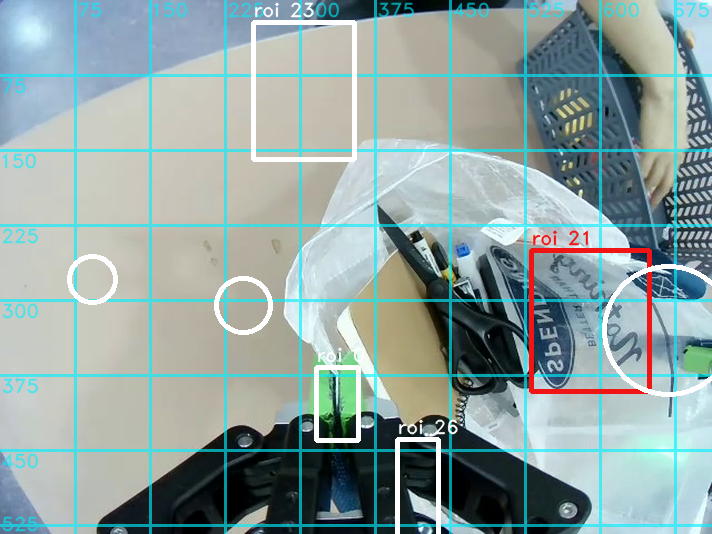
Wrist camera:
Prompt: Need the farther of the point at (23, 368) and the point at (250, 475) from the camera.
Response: the point at (23, 368)

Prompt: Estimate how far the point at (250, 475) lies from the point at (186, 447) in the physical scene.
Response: approximately 28.3 centimetres

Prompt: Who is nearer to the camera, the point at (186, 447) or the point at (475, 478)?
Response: the point at (475, 478)

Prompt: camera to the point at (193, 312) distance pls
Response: approximately 32.4 centimetres

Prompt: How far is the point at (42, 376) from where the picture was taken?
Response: approximately 29.2 centimetres

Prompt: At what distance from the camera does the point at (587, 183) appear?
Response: approximately 33.3 centimetres

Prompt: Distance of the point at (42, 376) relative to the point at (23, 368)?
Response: approximately 2.5 centimetres

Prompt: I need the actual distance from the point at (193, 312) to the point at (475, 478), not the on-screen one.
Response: approximately 29.1 centimetres

